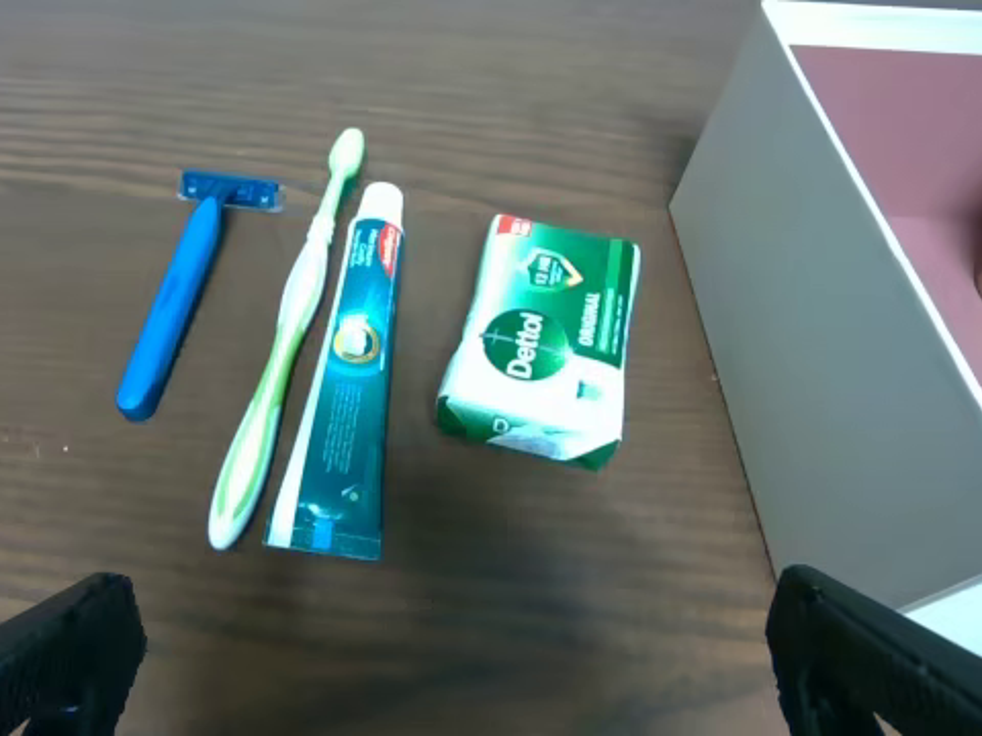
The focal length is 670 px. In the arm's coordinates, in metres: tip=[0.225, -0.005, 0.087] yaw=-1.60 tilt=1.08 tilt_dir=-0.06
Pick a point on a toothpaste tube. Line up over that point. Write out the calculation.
Toothpaste tube: pixel (326, 520)
Spot straight below the gripper: (407, 713)
Gap right in the image ~ -0.025 m
Gap up in the image ~ 0.049 m
Image right, in the arm's axes = (cos(yaw), sin(yaw)) = (cos(-1.60), sin(-1.60)) = (-0.029, -1.000)
Image up, in the arm's axes = (-sin(yaw), cos(yaw)) = (1.000, -0.029)
Move = gap right * image right + gap up * image up = -0.025 * (-0.029, -1.000) + 0.049 * (1.000, -0.029) = (0.050, 0.024) m
Target = tip + move = (0.225, -0.005) + (0.050, 0.024) = (0.275, 0.019) m
Length of the move = sqrt(0.050**2 + 0.024**2) = 0.055 m
Lined up before moving (within 0.02 m)? 0.055 >= 0.02, so no
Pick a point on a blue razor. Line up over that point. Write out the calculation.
Blue razor: pixel (217, 191)
Spot straight below the gripper: (407, 713)
Gap right in the image ~ -0.086 m
Gap up in the image ~ 0.191 m
Image right, in the arm's axes = (cos(yaw), sin(yaw)) = (cos(-1.60), sin(-1.60)) = (-0.029, -1.000)
Image up, in the arm's axes = (-sin(yaw), cos(yaw)) = (1.000, -0.029)
Move = gap right * image right + gap up * image up = -0.086 * (-0.029, -1.000) + 0.191 * (1.000, -0.029) = (0.193, 0.080) m
Target = tip + move = (0.225, -0.005) + (0.193, 0.080) = (0.418, 0.075) m
Length of the move = sqrt(0.193**2 + 0.080**2) = 0.209 m
Lined up before moving (within 0.02 m)? 0.209 >= 0.02, so no
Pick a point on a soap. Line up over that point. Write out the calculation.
Soap: pixel (530, 391)
Spot straight below the gripper: (407, 713)
Gap right in the image ~ 0.034 m
Gap up in the image ~ 0.085 m
Image right, in the arm's axes = (cos(yaw), sin(yaw)) = (cos(-1.60), sin(-1.60)) = (-0.029, -1.000)
Image up, in the arm's axes = (-sin(yaw), cos(yaw)) = (1.000, -0.029)
Move = gap right * image right + gap up * image up = 0.034 * (-0.029, -1.000) + 0.085 * (1.000, -0.029) = (0.084, -0.036) m
Target = tip + move = (0.225, -0.005) + (0.084, -0.036) = (0.309, -0.041) m
Length of the move = sqrt(0.084**2 + (-0.036)**2) = 0.091 m
Lined up before moving (within 0.02 m)? 0.091 >= 0.02, so no
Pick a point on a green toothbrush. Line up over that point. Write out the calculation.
Green toothbrush: pixel (240, 481)
Spot straight below the gripper: (407, 713)
Gap right in the image ~ -0.053 m
Gap up in the image ~ 0.060 m
Image right, in the arm's axes = (cos(yaw), sin(yaw)) = (cos(-1.60), sin(-1.60)) = (-0.029, -1.000)
Image up, in the arm's axes = (-sin(yaw), cos(yaw)) = (1.000, -0.029)
Move = gap right * image right + gap up * image up = -0.053 * (-0.029, -1.000) + 0.060 * (1.000, -0.029) = (0.062, 0.051) m
Target = tip + move = (0.225, -0.005) + (0.062, 0.051) = (0.287, 0.046) m
Length of the move = sqrt(0.062**2 + 0.051**2) = 0.080 m
Lined up before moving (within 0.02 m)? 0.080 >= 0.02, so no
